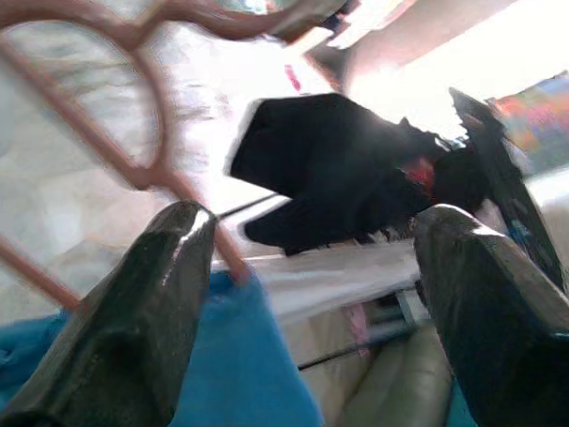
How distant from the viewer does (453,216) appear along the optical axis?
3.57 inches

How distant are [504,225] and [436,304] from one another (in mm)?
627

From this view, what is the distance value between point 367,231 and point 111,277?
29.99 inches

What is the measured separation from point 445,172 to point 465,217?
668 millimetres

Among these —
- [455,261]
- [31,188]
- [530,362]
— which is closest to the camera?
[530,362]

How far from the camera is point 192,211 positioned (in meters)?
0.088

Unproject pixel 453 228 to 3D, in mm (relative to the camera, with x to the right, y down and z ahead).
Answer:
(37, 3, 84)

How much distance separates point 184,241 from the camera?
7.4 cm

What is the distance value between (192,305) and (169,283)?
0.015 metres

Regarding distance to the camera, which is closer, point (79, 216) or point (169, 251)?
point (169, 251)

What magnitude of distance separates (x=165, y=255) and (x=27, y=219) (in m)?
0.930

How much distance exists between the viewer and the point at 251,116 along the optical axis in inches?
24.22

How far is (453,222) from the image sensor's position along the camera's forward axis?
0.087 metres

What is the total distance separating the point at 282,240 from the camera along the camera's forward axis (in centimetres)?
81.6

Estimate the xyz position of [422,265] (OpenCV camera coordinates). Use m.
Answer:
(0.036, 0.014, 0.101)

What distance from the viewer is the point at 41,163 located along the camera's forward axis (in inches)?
35.12

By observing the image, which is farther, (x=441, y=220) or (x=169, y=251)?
(x=441, y=220)

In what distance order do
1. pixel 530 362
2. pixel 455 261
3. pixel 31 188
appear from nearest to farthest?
1. pixel 530 362
2. pixel 455 261
3. pixel 31 188

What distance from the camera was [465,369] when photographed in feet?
0.244

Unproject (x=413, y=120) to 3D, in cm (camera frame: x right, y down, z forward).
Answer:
(22.2, -16.0, 65.5)

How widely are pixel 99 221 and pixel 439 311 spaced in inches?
39.93

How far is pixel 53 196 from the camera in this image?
0.889m

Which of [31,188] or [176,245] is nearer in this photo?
[176,245]
